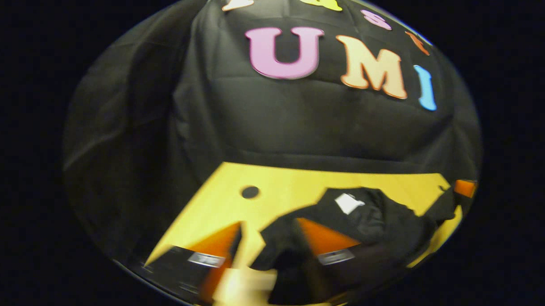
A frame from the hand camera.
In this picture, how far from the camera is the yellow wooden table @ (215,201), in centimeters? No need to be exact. 31cm
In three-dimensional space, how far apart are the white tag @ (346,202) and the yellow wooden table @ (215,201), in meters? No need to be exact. 0.33m
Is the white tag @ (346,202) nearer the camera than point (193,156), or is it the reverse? the white tag @ (346,202)
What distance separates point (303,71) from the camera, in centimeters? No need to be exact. 44cm
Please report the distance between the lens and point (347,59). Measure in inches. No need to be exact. 14in
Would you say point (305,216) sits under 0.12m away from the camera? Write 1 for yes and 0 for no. 0
